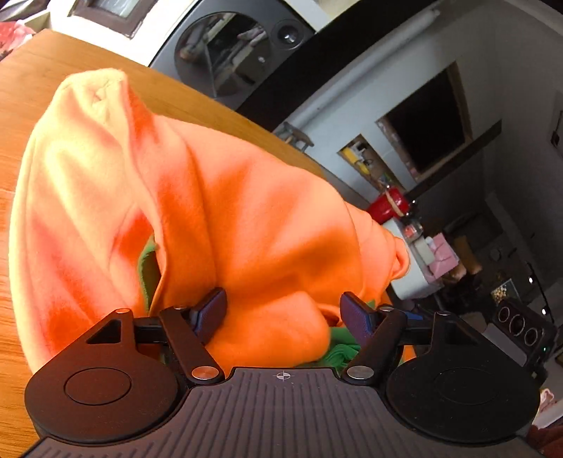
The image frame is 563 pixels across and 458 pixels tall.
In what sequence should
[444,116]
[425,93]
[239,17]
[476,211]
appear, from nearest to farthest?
1. [239,17]
2. [425,93]
3. [444,116]
4. [476,211]

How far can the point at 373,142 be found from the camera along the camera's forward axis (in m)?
2.784

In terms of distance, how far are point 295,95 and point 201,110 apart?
4.718 feet

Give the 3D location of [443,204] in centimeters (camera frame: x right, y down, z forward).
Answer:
(347.6, -61.9, 491.0)

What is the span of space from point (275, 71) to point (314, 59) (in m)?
0.254

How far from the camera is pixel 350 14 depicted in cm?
112.1

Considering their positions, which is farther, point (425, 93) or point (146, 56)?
point (425, 93)

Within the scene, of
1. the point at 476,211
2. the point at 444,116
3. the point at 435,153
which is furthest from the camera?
the point at 476,211

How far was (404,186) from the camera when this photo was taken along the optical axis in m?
3.823

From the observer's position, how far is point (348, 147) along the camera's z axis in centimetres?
292.9

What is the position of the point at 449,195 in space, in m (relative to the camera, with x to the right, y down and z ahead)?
(3.415, -0.779, 4.576)

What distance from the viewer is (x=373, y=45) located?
60.42 inches

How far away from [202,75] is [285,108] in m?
0.612

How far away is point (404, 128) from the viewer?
2696mm

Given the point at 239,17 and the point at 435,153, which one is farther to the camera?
the point at 435,153

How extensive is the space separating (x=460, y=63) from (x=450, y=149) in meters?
1.622

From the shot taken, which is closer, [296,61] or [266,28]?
[266,28]

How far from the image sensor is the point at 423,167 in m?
3.517

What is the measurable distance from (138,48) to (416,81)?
247.4 centimetres

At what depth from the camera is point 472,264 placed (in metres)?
3.210

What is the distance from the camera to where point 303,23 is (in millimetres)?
1119

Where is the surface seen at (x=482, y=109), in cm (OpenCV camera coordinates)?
(288.1, -176.4, 264.4)

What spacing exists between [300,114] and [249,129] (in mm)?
1770
